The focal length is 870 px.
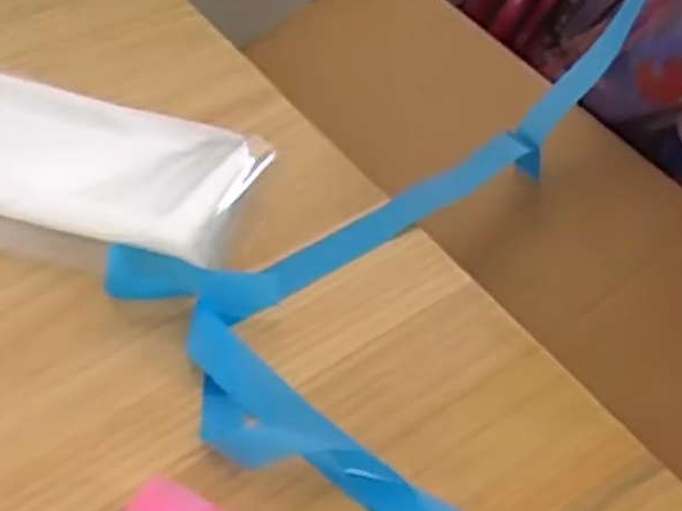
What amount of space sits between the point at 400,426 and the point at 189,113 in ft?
0.971

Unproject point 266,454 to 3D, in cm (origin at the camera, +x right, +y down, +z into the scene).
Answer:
(-3.9, 10.6, 46.0)

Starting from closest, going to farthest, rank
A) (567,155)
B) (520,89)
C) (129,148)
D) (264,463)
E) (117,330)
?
(264,463) → (117,330) → (129,148) → (567,155) → (520,89)

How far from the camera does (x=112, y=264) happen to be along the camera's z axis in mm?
526

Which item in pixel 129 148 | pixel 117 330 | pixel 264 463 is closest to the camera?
pixel 264 463

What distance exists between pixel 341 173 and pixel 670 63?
23.1 centimetres

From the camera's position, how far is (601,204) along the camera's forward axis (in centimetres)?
61.9

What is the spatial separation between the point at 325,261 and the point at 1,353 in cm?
19.7

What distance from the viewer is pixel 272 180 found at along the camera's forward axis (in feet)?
1.938

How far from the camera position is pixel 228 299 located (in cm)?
52.1

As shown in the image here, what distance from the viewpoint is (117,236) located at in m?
0.524

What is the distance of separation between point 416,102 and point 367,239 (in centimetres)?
27.6

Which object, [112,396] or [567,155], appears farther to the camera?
[567,155]

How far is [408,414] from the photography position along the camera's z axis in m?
0.477

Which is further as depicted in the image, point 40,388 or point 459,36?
point 459,36

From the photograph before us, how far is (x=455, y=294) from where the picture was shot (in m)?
0.529

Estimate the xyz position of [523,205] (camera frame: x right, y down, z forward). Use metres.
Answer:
(0.135, -0.037, 0.643)

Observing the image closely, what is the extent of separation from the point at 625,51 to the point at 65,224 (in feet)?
1.274

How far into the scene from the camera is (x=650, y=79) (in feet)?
1.950

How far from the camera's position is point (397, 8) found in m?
0.794

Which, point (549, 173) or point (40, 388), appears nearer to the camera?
point (40, 388)

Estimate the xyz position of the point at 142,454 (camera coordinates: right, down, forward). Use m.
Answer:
(-0.106, 0.107, 0.469)

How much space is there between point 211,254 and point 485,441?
195 mm
